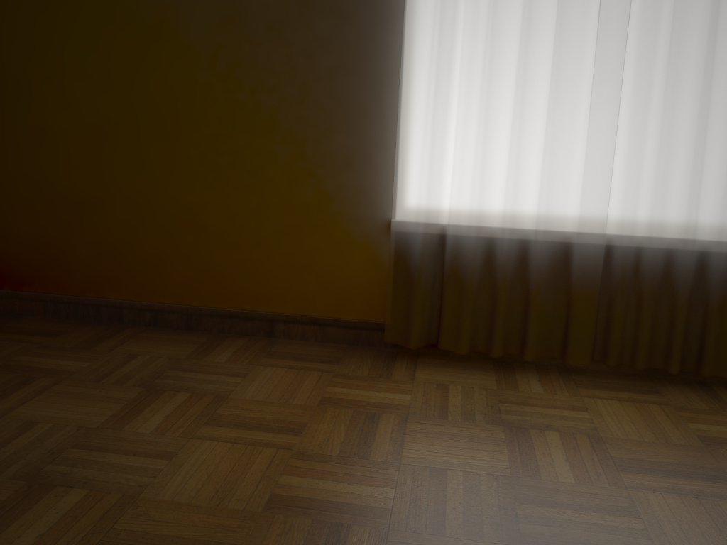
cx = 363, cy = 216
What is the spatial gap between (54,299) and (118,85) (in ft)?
2.91

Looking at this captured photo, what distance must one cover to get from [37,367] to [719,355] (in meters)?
2.19

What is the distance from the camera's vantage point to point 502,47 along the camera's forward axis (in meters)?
2.06

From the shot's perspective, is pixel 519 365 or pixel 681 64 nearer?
pixel 681 64

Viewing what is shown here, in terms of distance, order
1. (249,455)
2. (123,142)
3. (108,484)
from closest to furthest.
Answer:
(108,484)
(249,455)
(123,142)

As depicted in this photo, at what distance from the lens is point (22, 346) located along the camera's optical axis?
2158 millimetres

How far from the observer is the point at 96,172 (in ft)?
7.86

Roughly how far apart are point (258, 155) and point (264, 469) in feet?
3.89

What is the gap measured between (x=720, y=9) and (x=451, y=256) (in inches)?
44.7

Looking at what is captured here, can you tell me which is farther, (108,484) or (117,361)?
(117,361)

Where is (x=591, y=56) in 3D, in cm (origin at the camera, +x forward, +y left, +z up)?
(203, -74, 52)

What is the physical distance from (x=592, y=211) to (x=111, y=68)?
1794 millimetres

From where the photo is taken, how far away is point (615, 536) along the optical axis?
4.09 feet

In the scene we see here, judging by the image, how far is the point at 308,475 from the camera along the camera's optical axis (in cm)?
142

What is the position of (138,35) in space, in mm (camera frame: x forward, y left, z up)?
(2310, 830, 664)

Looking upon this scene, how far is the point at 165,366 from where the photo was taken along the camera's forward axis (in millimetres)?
2035

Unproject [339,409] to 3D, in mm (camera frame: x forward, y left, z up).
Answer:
(1770, 69, -547)

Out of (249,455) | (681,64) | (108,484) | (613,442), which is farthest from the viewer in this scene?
(681,64)

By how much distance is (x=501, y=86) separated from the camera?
2076 mm

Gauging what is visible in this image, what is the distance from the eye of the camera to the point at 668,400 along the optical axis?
1936mm

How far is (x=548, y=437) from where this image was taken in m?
1.66

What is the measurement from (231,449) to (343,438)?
0.28m

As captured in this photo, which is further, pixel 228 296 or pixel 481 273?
pixel 228 296
